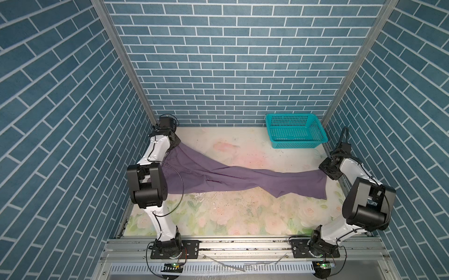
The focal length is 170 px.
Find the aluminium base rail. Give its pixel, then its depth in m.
(367, 260), 0.773 m
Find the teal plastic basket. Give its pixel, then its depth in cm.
(283, 131), 121.6 cm
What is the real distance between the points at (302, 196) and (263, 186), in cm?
21.6
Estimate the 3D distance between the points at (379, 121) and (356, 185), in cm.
48.8
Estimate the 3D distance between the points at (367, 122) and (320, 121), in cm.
39.3
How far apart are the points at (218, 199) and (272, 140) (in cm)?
46.5
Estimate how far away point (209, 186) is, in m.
0.887
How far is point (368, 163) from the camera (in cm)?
84.9
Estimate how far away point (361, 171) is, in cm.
55.4
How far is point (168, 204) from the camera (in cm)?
88.4
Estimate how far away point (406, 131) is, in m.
0.658
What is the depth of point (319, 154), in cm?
109.6
